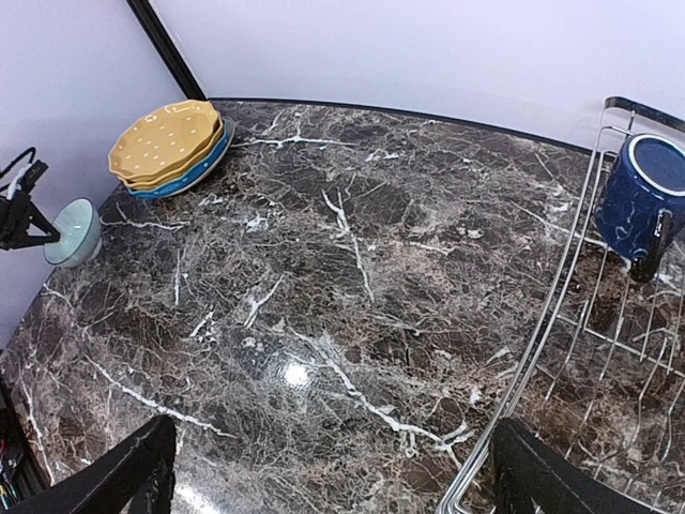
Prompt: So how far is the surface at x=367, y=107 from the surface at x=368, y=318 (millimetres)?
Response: about 350 millimetres

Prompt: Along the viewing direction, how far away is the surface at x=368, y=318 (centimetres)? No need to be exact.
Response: about 34 centimetres

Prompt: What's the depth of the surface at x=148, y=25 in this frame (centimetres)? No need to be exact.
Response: about 60 centimetres

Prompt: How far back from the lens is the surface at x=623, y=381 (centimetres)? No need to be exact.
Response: about 23 centimetres

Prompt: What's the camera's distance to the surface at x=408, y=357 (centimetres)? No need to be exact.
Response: about 31 centimetres

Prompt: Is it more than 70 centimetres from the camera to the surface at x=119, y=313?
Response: no

